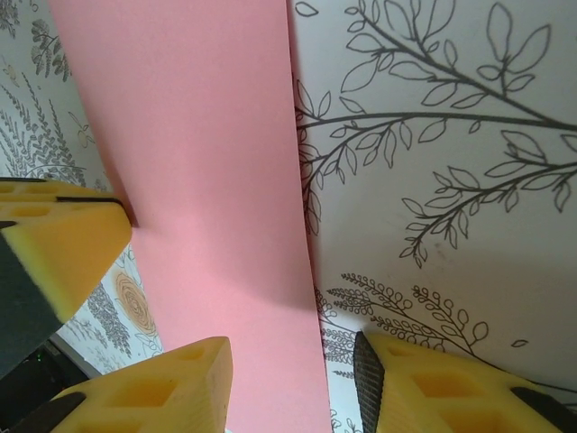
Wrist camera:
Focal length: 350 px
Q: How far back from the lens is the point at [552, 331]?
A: 6.3 centimetres or so.
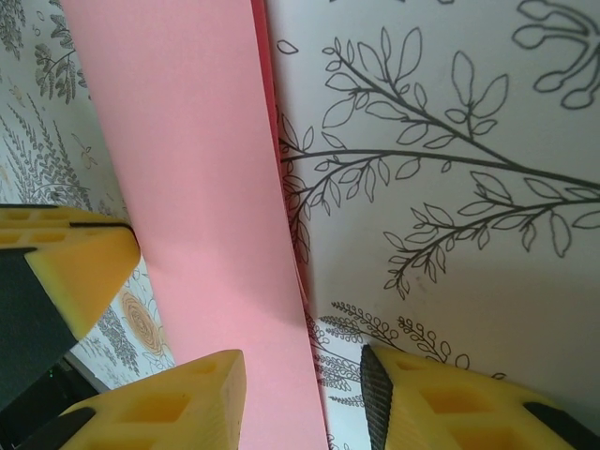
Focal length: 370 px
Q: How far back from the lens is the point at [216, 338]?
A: 13.9 centimetres or so.
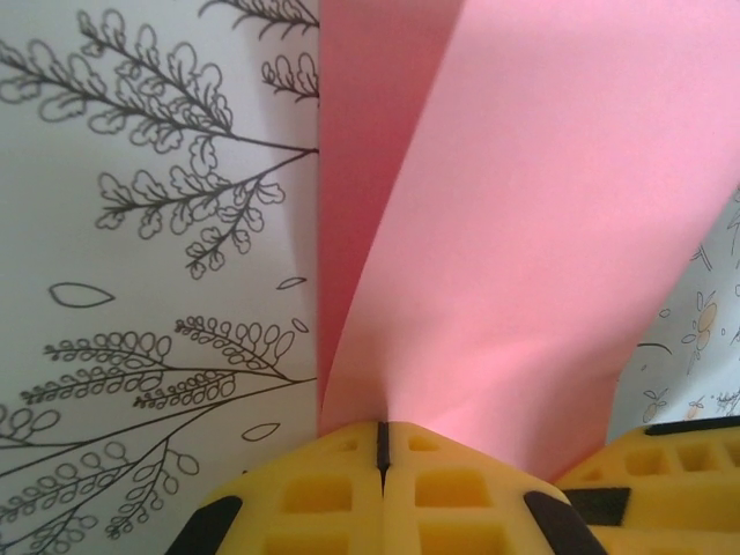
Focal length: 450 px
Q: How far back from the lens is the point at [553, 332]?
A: 11.5 centimetres or so.
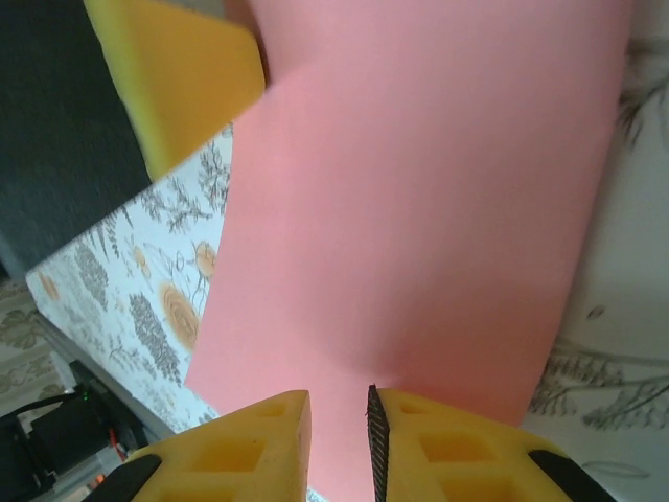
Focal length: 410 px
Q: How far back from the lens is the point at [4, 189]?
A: 7.2 centimetres or so.
